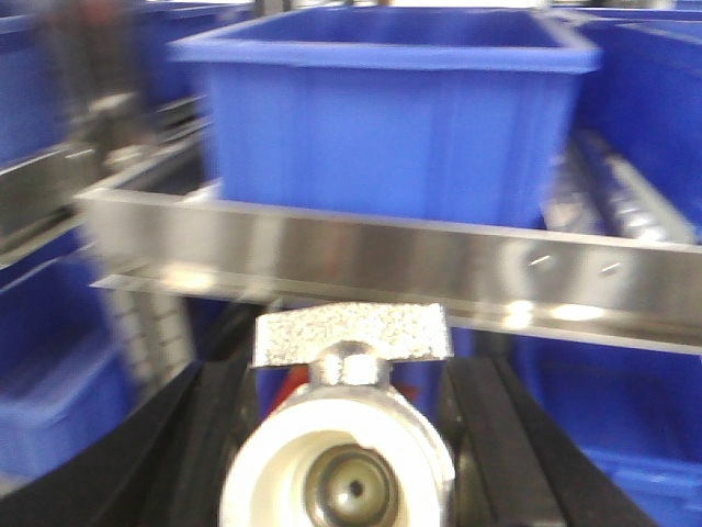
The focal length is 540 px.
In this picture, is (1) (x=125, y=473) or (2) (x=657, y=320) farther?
(2) (x=657, y=320)

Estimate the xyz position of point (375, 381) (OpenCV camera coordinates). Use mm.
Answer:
(7, 27, 104)

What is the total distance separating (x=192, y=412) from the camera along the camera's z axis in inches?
3.92

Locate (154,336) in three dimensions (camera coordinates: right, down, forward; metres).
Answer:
(-0.224, 0.119, 0.664)

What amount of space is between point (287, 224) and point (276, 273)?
0.061 meters

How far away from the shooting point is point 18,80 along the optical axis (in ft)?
2.190

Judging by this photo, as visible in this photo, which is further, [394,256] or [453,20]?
[453,20]

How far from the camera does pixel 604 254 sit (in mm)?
444

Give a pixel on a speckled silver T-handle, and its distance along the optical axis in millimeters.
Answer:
(351, 333), 113 millimeters

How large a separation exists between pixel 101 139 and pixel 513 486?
665mm

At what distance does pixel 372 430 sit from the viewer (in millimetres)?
94

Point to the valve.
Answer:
[341, 462]

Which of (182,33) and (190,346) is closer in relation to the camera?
(190,346)

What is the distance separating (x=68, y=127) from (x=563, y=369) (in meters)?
0.934

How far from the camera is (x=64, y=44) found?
58.1 cm

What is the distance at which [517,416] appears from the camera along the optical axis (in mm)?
94

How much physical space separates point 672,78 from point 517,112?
253mm

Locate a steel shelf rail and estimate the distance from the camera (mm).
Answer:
(384, 258), 491 mm

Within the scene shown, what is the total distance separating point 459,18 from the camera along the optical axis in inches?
33.12

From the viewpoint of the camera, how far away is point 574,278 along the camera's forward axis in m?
0.460
